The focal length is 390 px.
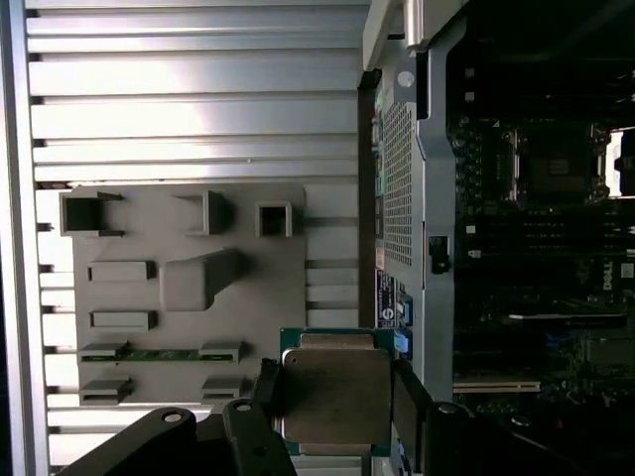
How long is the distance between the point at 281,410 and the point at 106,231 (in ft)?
0.86

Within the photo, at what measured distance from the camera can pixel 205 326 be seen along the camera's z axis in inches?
14.58

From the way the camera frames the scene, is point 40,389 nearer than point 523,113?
No

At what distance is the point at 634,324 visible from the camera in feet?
1.17

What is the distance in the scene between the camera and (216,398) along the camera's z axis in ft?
1.15

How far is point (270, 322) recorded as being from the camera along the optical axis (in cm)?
37.1

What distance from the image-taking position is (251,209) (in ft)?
1.20

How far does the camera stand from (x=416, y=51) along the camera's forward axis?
0.21m

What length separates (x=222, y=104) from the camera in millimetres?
365

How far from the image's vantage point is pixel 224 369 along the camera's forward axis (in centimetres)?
37.1

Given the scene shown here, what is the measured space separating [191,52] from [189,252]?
0.19 m

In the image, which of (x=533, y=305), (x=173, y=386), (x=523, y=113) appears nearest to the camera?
(x=533, y=305)

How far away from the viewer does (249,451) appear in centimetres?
8.9

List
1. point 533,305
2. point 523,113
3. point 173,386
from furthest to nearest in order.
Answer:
point 173,386
point 523,113
point 533,305

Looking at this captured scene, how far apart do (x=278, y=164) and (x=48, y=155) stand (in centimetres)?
21.8

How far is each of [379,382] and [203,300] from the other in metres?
0.12

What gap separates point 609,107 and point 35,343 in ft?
1.90

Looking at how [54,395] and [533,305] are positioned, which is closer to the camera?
[533,305]

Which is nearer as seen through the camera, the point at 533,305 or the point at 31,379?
the point at 533,305

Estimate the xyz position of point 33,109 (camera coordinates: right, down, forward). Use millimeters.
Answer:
(-265, -127, 364)

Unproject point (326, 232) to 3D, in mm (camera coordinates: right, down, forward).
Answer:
(11, -12, 372)

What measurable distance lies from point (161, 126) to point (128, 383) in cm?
24.4

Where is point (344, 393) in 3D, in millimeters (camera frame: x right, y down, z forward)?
(11, 57, 150)
